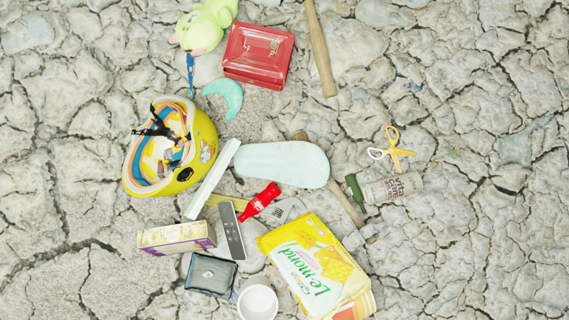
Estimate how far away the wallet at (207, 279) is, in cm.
96.9
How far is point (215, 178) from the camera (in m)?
0.894
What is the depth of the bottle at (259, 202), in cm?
96.0
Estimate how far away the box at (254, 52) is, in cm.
98.1
